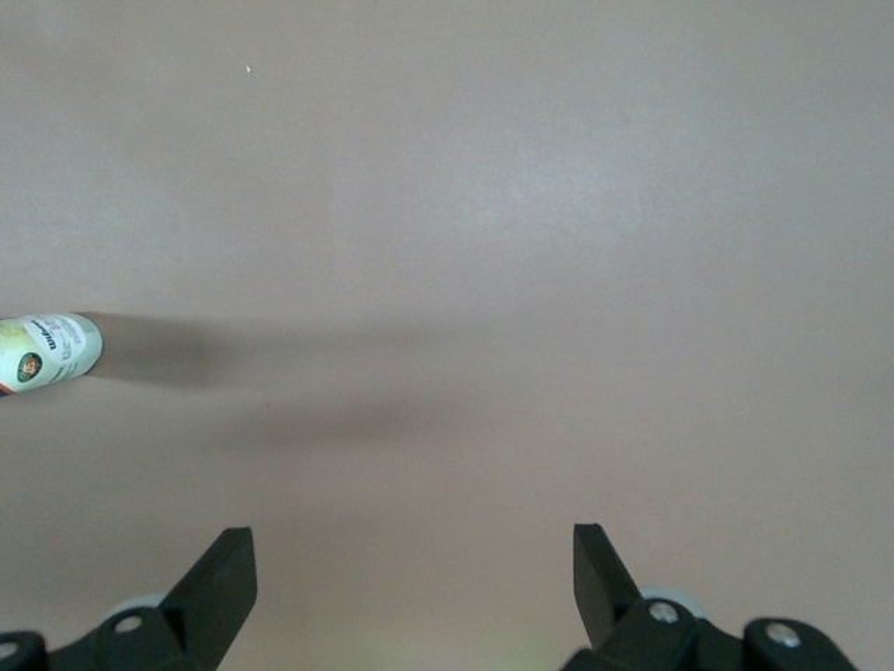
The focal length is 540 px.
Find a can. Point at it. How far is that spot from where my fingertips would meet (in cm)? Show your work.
Where the fingertips would meet: at (414, 534), depth ≈ 16.4 cm
Can: at (48, 352), depth ≈ 52.3 cm
Forward = object depth - fingertip depth = 52.3 - 16.4 = 35.9 cm
Right of the fingertips ≈ -38.2 cm
Down from the fingertips ≈ -4.5 cm
Total distance = √(forward² + right² + down²) = √(35.9² + (-38.2)² + (-4.5)²) = 52.6 cm
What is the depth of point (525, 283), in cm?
59.4
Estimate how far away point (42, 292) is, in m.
0.602
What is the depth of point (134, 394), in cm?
62.1
